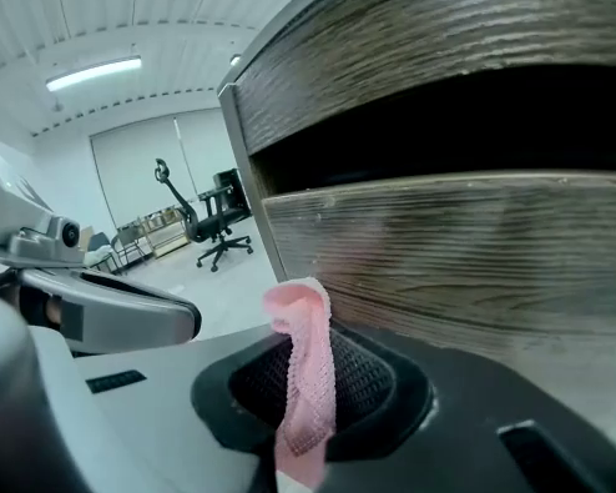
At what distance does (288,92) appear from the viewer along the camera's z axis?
7.2 cm

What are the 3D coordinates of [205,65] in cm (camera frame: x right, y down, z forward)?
(-179.7, -300.7, 215.2)

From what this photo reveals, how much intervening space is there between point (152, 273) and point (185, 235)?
3.994ft

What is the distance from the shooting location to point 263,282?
134.1cm

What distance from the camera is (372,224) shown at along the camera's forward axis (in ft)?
0.252

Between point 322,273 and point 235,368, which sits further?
point 322,273

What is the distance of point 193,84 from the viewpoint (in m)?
2.587

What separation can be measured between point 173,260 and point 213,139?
2.731 metres

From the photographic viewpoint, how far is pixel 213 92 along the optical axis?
310.6 cm

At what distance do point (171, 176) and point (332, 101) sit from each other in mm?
4349

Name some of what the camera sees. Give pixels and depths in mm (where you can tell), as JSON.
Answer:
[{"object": "wood-grain cabinet door", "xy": [503, 245]}, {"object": "pink cloth", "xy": [303, 345], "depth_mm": 88}]

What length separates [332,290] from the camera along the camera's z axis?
11.7 centimetres

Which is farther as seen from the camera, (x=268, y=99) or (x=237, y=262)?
(x=237, y=262)

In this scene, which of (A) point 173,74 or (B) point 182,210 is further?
(A) point 173,74

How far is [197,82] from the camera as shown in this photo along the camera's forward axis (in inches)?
102.07

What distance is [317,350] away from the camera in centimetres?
8.9

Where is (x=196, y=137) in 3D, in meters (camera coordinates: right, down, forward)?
(-2.363, -2.214, 3.256)

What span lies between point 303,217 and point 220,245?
2039mm
